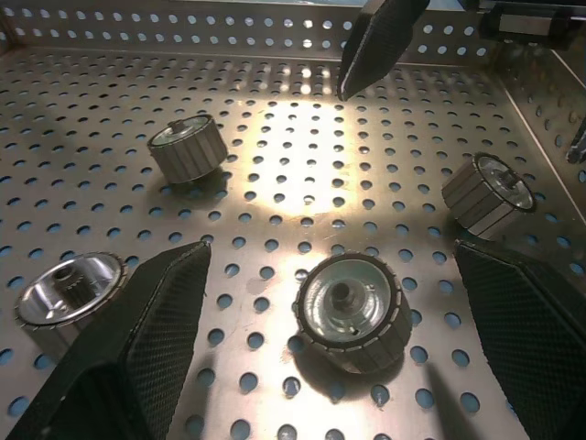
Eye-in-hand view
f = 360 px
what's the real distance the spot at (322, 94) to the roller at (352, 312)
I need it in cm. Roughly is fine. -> 19 centimetres
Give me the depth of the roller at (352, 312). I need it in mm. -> 114 millimetres
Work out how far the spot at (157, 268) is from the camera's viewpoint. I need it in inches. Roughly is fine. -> 3 inches
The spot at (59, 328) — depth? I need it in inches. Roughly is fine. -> 4 inches
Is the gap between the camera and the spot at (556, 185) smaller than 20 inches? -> yes
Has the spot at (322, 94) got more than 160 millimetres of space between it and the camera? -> yes
